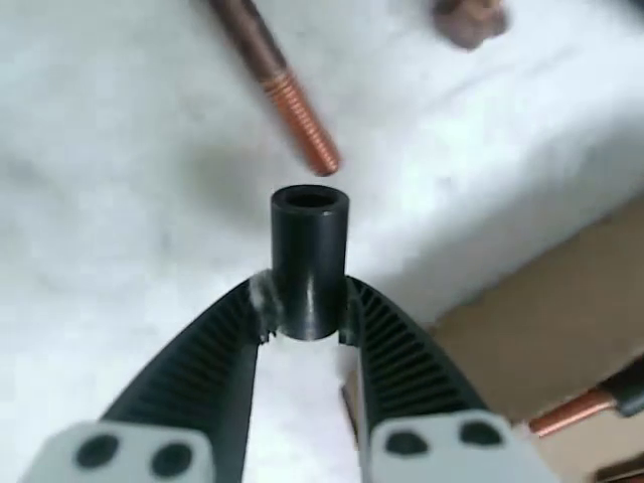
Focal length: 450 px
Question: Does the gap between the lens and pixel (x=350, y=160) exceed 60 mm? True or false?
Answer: true

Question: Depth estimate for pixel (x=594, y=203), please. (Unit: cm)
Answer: Estimated at 15.3 cm.

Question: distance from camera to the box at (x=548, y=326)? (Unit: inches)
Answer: The depth is 5.4 in.

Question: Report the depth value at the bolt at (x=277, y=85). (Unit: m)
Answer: 0.119 m from the camera.

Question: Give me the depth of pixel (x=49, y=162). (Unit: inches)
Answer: Somewhere near 4.8 in.

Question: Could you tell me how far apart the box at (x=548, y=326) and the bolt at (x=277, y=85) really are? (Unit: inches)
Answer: My estimate is 4.1 in.

